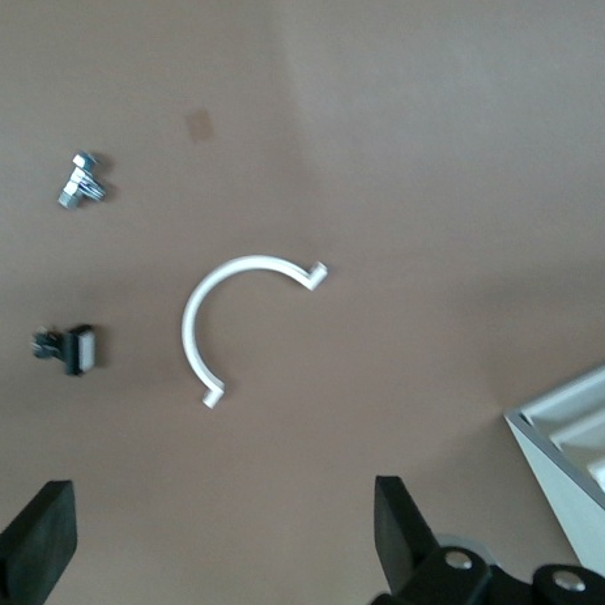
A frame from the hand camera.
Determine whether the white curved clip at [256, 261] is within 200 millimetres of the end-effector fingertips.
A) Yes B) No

B

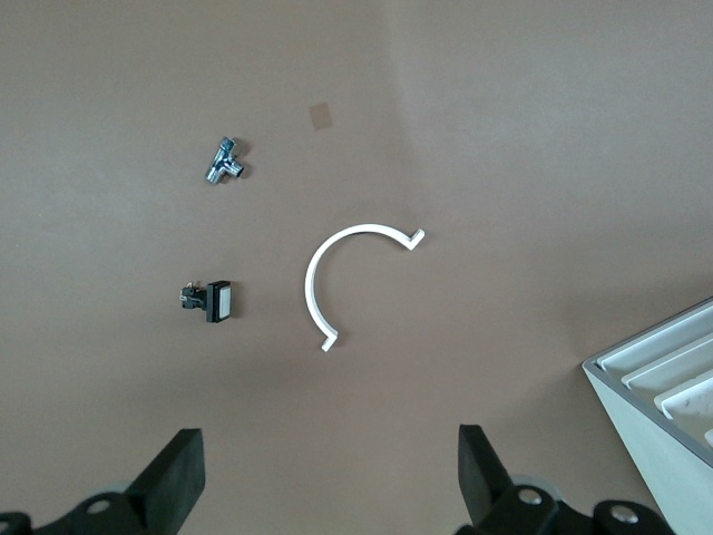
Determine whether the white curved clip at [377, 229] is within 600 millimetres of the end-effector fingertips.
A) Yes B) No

A

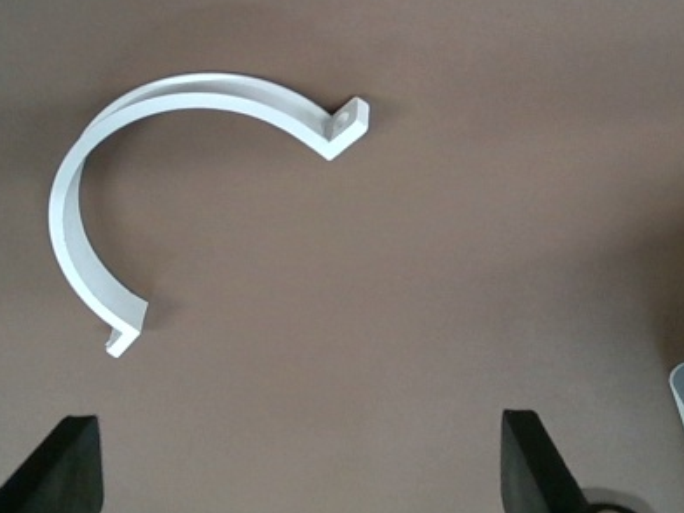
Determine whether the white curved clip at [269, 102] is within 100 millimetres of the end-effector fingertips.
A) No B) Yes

A

